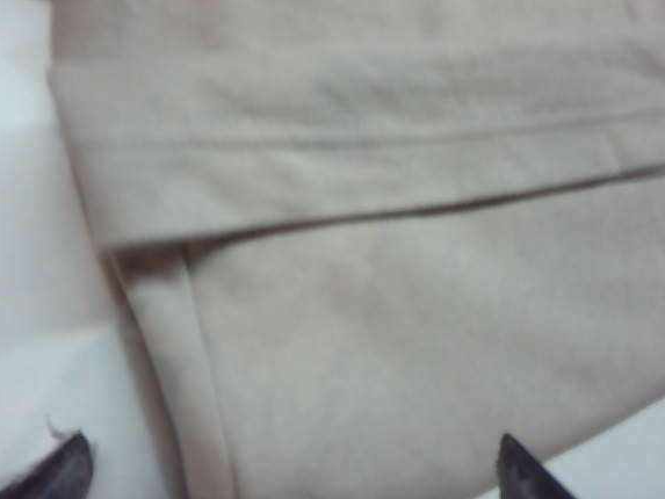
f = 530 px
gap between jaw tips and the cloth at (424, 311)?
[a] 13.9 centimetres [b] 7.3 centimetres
[b]
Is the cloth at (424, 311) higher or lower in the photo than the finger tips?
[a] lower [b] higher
[b]
